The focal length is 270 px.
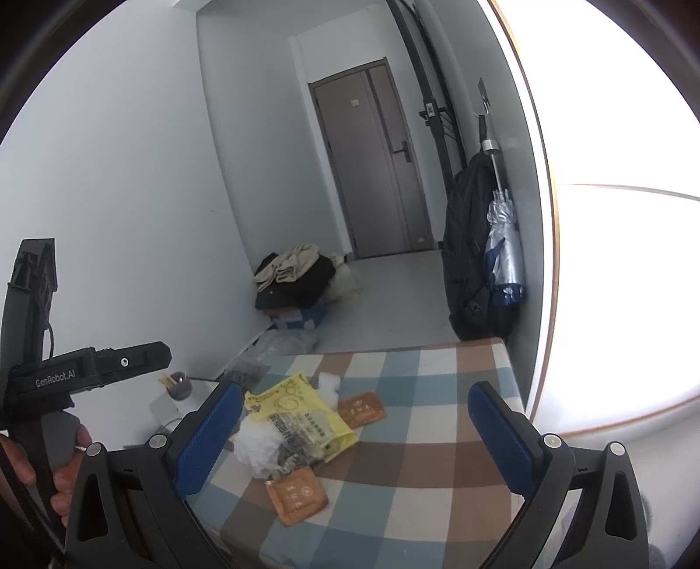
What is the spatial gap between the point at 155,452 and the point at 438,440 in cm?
30.9

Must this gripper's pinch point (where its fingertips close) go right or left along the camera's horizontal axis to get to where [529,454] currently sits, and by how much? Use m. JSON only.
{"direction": "right", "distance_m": 0.051}

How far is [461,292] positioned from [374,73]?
8.352 feet

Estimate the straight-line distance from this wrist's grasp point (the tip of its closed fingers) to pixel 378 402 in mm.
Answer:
273

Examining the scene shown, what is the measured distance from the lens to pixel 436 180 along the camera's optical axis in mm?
2245

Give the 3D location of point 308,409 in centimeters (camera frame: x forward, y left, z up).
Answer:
(33.8, 6.5, -14.1)

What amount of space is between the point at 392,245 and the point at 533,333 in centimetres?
238.4

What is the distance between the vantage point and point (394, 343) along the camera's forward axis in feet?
4.183

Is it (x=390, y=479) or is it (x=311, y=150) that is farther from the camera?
(x=311, y=150)

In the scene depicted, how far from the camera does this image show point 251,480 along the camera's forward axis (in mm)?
284

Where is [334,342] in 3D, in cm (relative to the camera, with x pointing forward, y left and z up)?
(142.6, 12.0, -20.2)

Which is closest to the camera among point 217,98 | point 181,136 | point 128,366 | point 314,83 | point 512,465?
point 512,465

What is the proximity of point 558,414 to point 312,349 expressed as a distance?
3.702 feet

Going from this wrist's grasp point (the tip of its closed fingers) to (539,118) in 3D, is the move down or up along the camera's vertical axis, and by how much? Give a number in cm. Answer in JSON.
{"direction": "up", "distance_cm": 28.8}

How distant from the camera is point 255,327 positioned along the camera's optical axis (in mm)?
1504

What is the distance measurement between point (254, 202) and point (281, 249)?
400mm

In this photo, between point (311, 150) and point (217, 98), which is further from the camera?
point (311, 150)

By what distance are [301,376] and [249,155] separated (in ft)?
5.561

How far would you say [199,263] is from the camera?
3.811ft

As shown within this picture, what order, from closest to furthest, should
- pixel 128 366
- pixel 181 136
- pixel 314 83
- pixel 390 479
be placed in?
pixel 128 366
pixel 390 479
pixel 181 136
pixel 314 83

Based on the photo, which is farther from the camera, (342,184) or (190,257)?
(342,184)

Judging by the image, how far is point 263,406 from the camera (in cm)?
33.7

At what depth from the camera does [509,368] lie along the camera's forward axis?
35.5 cm

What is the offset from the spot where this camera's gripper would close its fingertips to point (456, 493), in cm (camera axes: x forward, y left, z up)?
(8.8, -10.3, -16.1)

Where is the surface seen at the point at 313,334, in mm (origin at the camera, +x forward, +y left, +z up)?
(1394, 222, -157)

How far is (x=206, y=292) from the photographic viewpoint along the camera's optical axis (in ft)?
3.928

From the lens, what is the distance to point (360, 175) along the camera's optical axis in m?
2.463
